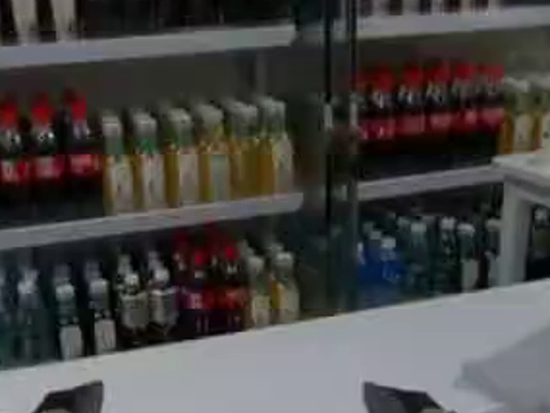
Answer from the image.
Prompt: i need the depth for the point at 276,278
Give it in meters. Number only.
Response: 1.493

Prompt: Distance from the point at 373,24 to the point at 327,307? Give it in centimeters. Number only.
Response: 63.2

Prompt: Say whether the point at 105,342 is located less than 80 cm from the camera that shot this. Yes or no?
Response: no

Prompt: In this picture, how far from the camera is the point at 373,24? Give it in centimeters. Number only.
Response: 143.8

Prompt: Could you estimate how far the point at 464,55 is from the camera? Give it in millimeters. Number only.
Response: 1923

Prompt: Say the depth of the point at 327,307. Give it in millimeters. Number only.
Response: 1452

